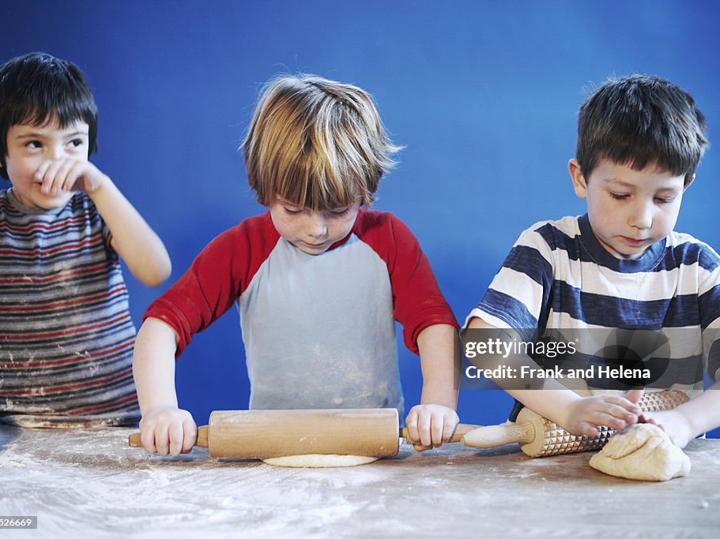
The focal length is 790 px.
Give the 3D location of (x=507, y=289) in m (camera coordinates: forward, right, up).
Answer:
(1.11, 0.21, -0.03)

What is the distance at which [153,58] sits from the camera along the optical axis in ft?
6.85

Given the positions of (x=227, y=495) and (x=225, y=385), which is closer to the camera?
(x=227, y=495)

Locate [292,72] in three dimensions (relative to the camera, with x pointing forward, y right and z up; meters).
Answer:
(2.03, -0.17, 0.51)

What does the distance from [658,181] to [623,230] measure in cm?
8

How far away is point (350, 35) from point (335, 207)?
1.01 m

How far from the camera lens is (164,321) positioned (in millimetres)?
1145

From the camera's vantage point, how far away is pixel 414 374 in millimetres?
2156

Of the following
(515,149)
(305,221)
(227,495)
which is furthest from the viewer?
(515,149)

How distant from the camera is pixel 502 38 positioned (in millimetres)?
1980

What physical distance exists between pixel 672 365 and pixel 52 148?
42.4 inches

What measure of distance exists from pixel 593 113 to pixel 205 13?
1.24 meters

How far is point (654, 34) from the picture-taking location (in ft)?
6.28

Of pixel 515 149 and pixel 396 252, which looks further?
pixel 515 149

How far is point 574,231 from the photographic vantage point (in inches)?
47.1

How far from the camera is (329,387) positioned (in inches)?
49.9

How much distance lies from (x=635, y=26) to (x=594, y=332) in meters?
1.08

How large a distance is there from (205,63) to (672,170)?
1.37 m

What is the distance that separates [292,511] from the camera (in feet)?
2.79

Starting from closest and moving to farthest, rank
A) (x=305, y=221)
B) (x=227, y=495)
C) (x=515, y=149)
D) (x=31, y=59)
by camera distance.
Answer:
(x=227, y=495) < (x=305, y=221) < (x=31, y=59) < (x=515, y=149)

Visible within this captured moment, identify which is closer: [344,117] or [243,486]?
[243,486]

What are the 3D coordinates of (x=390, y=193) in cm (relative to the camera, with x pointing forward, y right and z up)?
(207, 8, 20)

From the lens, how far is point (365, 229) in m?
1.30
